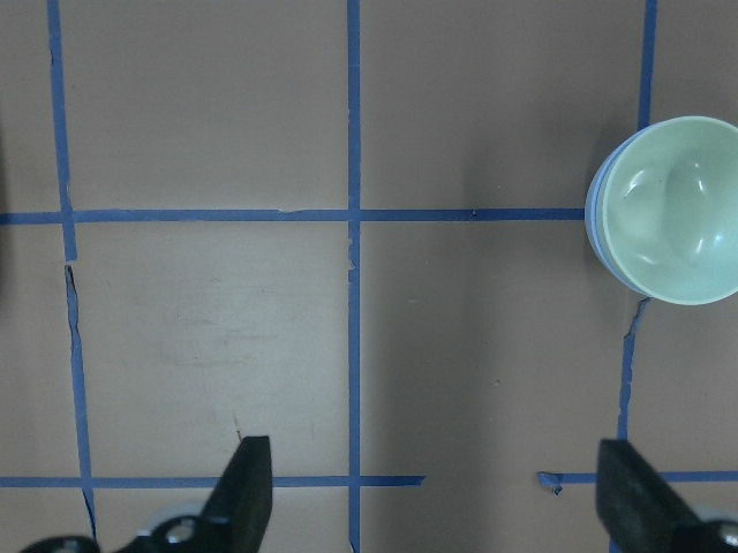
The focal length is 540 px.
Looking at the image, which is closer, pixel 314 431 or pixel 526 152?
pixel 526 152

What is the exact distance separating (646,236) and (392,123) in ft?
0.757

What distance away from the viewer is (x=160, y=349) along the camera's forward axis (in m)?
0.466

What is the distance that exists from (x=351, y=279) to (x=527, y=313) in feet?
0.510

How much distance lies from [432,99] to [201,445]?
14.16 inches

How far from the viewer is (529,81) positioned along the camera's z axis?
1.430 ft

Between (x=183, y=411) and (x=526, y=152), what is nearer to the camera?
(x=526, y=152)

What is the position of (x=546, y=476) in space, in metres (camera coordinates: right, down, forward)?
(0.152, 0.183, 0.490)

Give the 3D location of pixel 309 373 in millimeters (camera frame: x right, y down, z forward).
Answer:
(-60, 86, 472)

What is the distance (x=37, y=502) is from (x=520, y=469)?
1.444 feet

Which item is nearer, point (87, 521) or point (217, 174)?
point (217, 174)

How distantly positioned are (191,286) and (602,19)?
0.400 meters

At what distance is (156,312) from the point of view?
18.17 inches

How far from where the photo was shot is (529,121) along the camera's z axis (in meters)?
0.442

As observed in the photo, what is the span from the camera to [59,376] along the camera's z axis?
1.543 feet

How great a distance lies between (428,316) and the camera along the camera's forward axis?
1.530ft

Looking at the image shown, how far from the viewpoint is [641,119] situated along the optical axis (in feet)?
1.454

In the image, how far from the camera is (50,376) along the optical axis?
1.543ft

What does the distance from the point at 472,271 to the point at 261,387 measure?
8.25 inches

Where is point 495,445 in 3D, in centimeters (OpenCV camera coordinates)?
(10.5, 15.3, 48.5)

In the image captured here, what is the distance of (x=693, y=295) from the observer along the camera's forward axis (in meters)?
0.411
